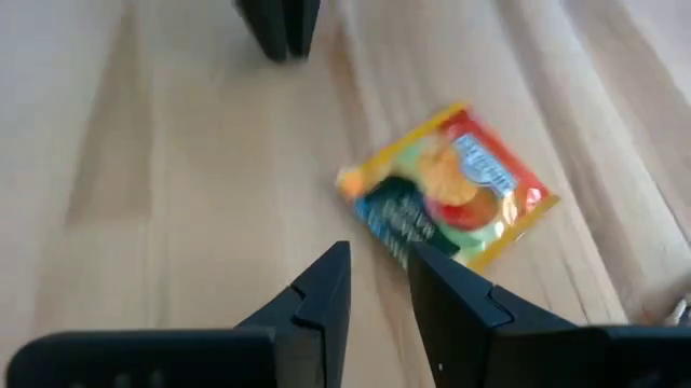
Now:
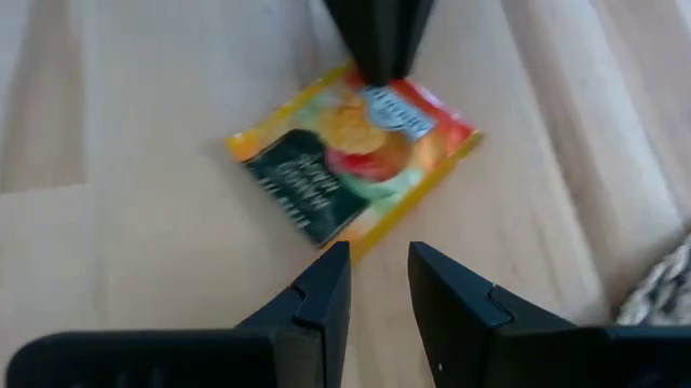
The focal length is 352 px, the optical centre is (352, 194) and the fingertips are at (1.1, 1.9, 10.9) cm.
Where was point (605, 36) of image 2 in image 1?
[609, 94]
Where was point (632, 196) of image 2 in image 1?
[647, 234]
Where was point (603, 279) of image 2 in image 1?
[629, 313]
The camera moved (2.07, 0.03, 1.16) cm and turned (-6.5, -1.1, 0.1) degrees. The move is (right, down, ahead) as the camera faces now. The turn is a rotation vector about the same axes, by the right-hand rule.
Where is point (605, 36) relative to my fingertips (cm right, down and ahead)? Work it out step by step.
In image 1: (609, 94)
Lens distortion: small
Without the rotation = (609, 94) rotated by (6.5, 1.1, -0.1) degrees = (630, 47)
Disparity in x = 630 − 605 = 25 px
Pixels from centre = 630 − 352 = 278 px
Depth = (focal length × move right − pixels from centre × move ahead) / disparity = (352 × 2.07 − 278 × 1.16) / 25 = (728.64 − 322.48) / 25 = 406.16 / 25 = 16.2 cm
Right of the camera ≈ 11.7 cm
Down from the camera ≈ -7.5 cm
Offset = (right, down, depth) − fingertips = (11.7, -7.5, 16.2) − (1.1, 1.9, 10.9) = (10.6, -9.4, 5.3) cm
Between the fingers? no
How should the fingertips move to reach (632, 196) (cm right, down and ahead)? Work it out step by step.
In image 1: (647, 234)
Lens distortion: small
Without the rotation = (647, 234) rotated by (6.5, 1.1, -0.1) degrees = (657, 194)
Disparity in x = 657 − 632 = 25 px
Pixels from centre = 657 − 352 = 305 px
Depth = (focal length × move right − pixels from centre × move ahead) / disparity = (352 × 2.07 − 305 × 1.16) / 25 = (728.64 − 353.8) / 25 = 374.84 / 25 = 15.0 cm
Right of the camera ≈ 12.1 cm
Down from the camera ≈ 0.1 cm
Offset = (right, down, depth) − fingertips = (12.1, 0.1, 15.0) − (1.1, 1.9, 10.9) = (11.0, -1.8, 4.1) cm
Between the fingers? no
